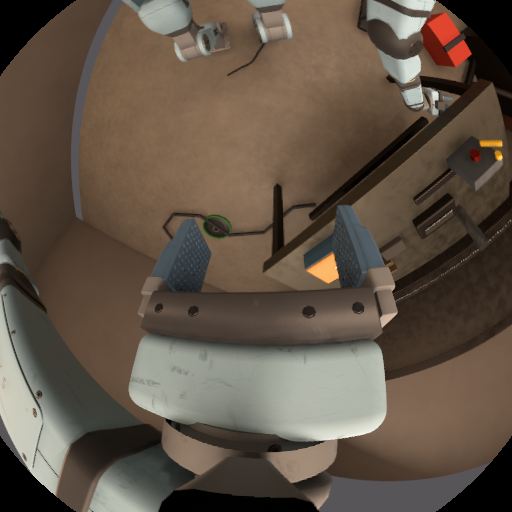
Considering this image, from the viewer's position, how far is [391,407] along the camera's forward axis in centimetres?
131.9

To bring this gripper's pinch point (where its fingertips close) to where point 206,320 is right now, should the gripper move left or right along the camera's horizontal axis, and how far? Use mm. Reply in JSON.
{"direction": "left", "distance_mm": 25}

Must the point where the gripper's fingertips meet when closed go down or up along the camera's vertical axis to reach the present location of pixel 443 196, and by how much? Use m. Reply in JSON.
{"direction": "up", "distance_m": 0.217}

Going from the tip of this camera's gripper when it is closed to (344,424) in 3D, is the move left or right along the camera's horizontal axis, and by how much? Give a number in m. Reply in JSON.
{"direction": "right", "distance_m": 0.018}

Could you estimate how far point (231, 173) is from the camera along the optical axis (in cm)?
140.0

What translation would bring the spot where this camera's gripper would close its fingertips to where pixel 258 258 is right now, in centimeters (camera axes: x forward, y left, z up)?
(204.6, -2.2, -4.6)

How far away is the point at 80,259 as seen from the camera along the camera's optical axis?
1666 millimetres

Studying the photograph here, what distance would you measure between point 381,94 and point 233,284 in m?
2.718

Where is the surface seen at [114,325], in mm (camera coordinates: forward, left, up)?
(1631, 1620, -796)

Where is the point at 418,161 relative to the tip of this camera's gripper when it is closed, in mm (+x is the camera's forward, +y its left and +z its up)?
(270, -528, 294)

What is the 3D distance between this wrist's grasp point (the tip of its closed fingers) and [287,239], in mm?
1811

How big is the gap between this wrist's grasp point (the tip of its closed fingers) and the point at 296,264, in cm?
74.9

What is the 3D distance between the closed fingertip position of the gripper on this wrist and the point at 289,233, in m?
1.755

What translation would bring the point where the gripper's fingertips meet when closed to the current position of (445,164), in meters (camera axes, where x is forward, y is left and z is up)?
(0.236, -0.666, 0.308)

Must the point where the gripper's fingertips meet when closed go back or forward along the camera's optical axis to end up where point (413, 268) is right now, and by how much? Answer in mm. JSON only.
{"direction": "forward", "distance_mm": 672}

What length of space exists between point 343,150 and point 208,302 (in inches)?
59.00

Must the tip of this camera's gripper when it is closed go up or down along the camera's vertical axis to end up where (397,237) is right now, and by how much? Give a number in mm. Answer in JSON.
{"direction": "up", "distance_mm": 62}

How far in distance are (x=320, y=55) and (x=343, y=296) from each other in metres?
1.433

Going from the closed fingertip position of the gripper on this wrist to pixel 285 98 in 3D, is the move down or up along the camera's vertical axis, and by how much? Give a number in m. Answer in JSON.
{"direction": "up", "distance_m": 1.010}

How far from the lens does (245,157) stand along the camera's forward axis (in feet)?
4.224
